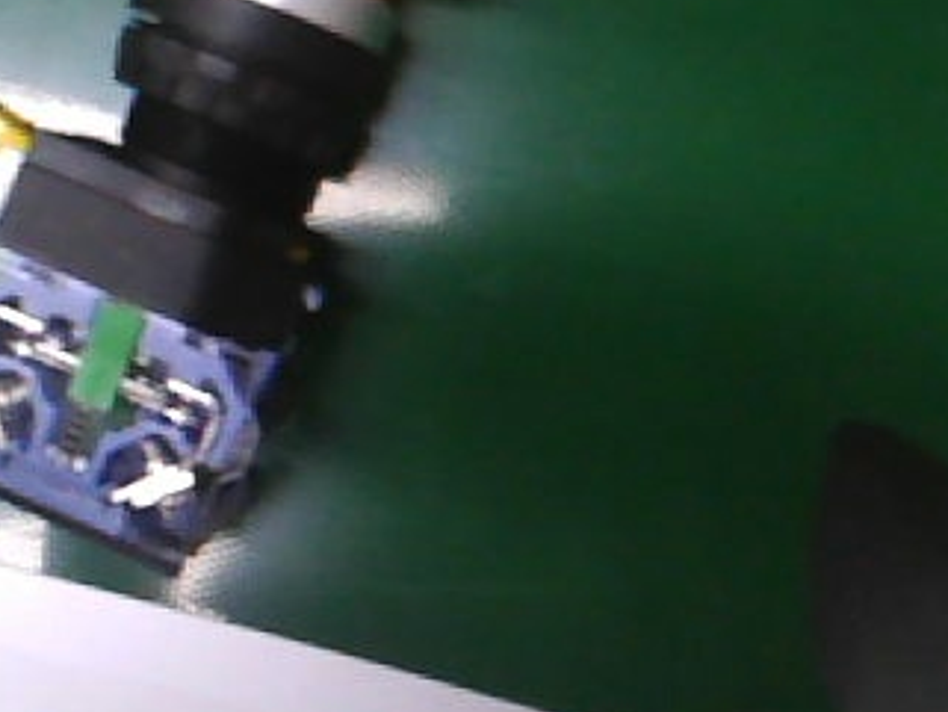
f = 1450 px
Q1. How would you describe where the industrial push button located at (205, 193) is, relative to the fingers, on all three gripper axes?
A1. 1.3 cm to the left, then 1.1 cm up, then 5.0 cm forward

